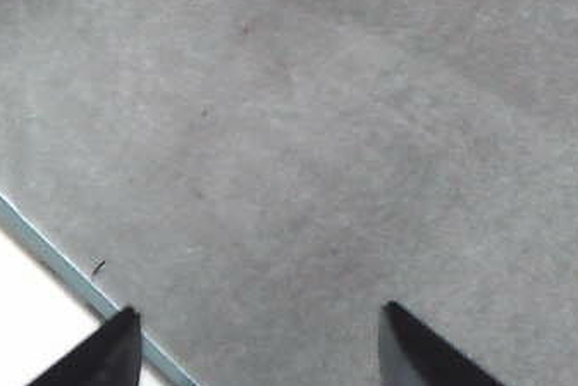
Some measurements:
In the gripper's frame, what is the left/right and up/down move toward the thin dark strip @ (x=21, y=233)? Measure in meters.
0.124 metres to the left and 0.119 metres down

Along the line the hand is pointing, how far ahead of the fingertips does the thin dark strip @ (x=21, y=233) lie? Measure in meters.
0.259 metres

